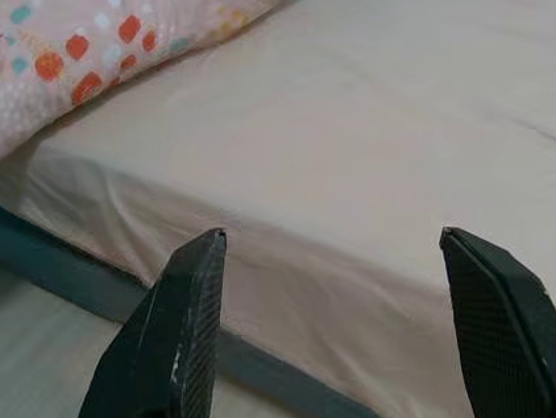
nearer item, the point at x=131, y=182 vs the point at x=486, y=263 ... point at x=486, y=263
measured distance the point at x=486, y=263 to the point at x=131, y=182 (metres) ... 0.567
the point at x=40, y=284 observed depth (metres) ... 1.010
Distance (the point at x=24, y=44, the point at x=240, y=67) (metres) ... 0.282
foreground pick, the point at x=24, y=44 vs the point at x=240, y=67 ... point at x=24, y=44
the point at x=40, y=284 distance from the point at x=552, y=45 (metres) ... 0.974
